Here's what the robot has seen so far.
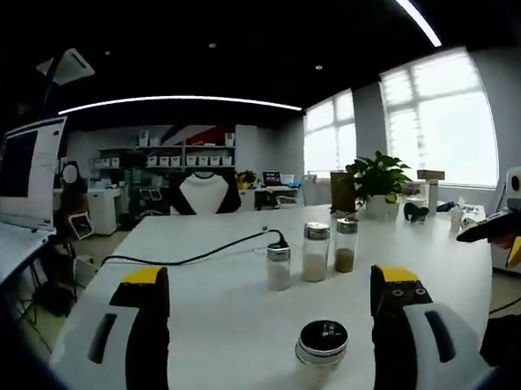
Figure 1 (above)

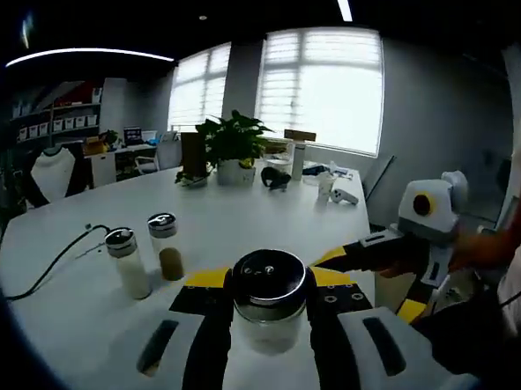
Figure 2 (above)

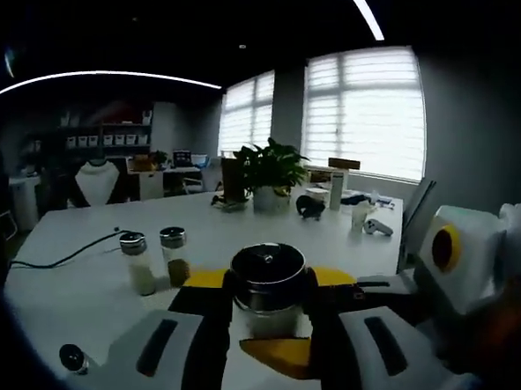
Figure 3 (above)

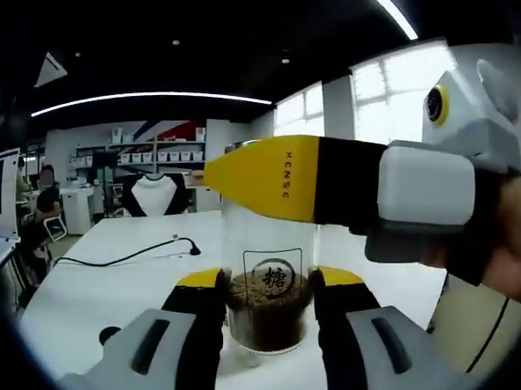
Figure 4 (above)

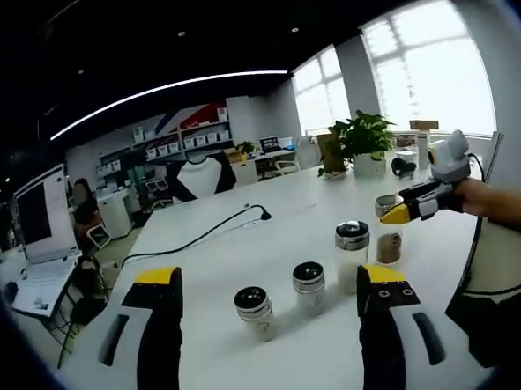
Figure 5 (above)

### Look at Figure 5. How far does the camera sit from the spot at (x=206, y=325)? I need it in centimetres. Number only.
25

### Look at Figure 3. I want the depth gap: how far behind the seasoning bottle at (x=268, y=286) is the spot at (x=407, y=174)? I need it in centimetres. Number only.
153

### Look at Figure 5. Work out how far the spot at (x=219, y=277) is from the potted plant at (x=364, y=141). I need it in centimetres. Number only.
91

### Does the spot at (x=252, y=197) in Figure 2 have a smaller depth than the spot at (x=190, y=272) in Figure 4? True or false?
False

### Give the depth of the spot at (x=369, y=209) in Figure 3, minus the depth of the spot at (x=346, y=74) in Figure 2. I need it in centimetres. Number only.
-75

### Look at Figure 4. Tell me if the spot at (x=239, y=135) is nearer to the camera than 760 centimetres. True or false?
True

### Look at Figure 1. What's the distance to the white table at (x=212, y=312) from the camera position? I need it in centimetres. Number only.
26

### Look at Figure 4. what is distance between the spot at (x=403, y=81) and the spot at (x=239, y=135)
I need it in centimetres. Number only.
460

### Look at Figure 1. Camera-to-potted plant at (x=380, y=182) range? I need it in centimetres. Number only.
83

